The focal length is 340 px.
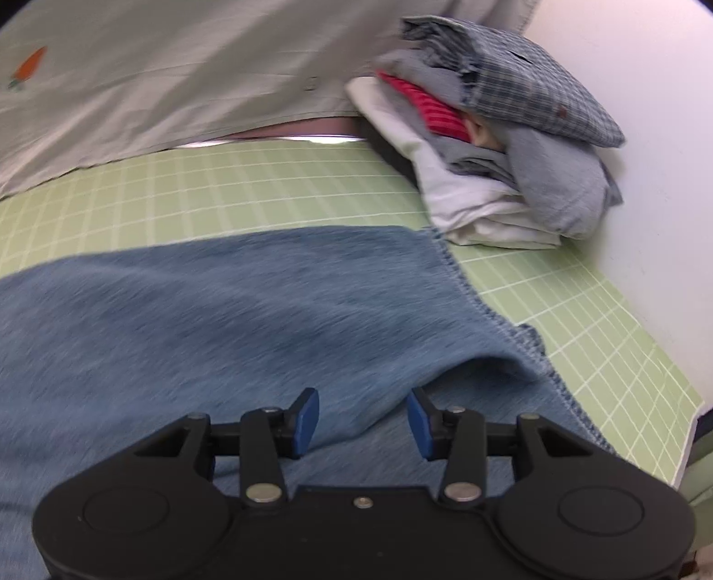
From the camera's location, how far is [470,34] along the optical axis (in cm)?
25.7

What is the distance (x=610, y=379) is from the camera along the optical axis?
0.303 meters

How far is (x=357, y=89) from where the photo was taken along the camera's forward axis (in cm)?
47.3

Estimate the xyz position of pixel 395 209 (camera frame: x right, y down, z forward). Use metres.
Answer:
(0.048, -0.100, 0.413)

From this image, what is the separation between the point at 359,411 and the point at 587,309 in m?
0.365

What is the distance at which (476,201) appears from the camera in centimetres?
35.7

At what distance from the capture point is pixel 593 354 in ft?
1.062

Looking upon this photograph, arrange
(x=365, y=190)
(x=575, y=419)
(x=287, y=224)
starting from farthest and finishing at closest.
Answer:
(x=365, y=190) > (x=287, y=224) > (x=575, y=419)

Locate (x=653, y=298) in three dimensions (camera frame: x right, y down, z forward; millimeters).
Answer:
(458, 3, 375)

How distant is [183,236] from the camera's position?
0.967ft

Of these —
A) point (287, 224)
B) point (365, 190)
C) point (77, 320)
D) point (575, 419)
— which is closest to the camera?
point (77, 320)

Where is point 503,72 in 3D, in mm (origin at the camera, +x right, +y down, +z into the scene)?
(140, -214, 258)

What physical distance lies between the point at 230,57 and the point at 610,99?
0.575m

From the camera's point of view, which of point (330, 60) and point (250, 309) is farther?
point (330, 60)

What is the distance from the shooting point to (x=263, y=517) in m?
0.047

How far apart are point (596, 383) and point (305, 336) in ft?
1.019

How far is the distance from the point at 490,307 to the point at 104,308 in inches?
13.74

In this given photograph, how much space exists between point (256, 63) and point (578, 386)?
0.570m

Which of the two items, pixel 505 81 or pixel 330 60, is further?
pixel 330 60

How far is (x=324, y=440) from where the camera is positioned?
192 mm

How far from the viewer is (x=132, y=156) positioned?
1.233 feet

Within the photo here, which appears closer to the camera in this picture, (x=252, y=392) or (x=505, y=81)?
(x=252, y=392)

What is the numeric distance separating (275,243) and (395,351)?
5.58 inches
